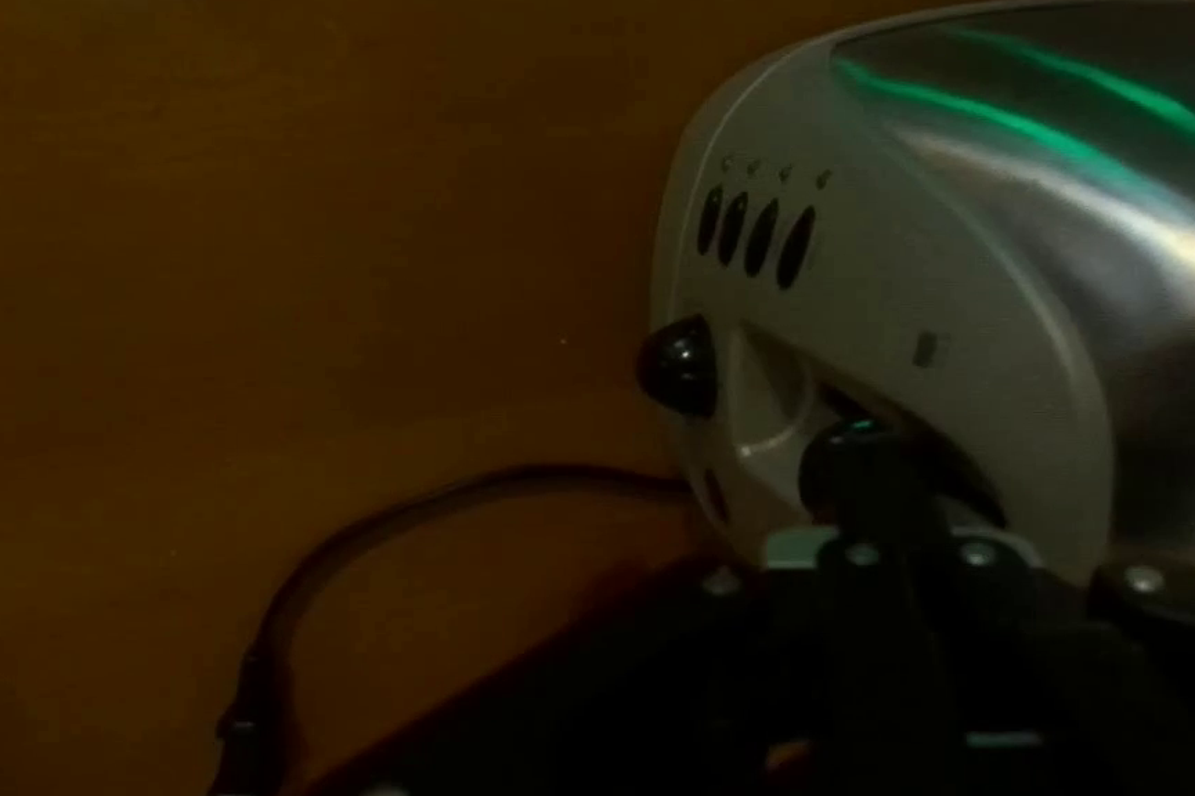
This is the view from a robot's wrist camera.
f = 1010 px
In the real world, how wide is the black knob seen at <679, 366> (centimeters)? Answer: 2.0 centimeters
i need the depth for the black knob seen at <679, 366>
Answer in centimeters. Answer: 24.5 centimeters
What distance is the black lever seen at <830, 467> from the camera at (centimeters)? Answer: 15.8 centimeters
